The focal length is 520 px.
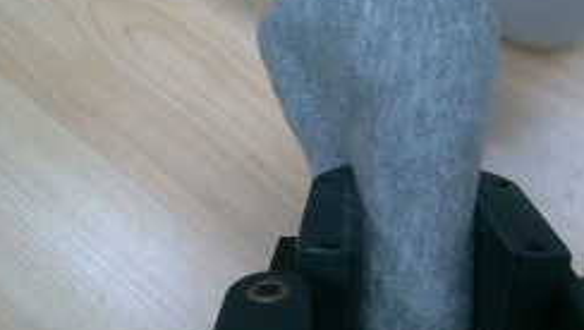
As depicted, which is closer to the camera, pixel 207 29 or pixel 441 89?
pixel 441 89

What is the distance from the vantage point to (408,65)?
8.3 centimetres

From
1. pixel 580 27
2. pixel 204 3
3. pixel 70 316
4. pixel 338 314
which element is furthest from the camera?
pixel 204 3

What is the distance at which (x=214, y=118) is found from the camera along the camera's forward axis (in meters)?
0.206

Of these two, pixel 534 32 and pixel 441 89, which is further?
pixel 534 32

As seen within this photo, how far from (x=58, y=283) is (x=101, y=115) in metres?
0.065

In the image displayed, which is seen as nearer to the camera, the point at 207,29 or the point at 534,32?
the point at 534,32

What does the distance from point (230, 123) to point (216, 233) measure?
4.2 centimetres

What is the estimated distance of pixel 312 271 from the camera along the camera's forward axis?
0.241 feet

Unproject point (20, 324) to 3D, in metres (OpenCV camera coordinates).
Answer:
(-0.097, 0.058, 0.200)

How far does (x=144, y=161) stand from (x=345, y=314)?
14.9 cm

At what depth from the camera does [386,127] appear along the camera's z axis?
0.275 feet

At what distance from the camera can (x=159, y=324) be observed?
0.189 metres

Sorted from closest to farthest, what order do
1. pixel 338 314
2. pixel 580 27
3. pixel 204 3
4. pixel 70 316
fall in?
pixel 338 314 < pixel 580 27 < pixel 70 316 < pixel 204 3

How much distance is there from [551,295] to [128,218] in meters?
0.165

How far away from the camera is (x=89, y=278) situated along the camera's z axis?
199 millimetres

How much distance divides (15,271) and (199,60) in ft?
0.341

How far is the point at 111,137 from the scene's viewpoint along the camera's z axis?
0.696 ft

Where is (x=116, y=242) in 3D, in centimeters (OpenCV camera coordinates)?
(-6.3, 2.9, 20.1)

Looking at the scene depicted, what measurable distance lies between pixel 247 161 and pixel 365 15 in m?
0.117

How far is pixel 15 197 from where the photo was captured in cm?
21.4

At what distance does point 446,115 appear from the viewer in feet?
0.268

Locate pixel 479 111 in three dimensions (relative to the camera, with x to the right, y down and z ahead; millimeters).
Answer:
(31, -9, 84)
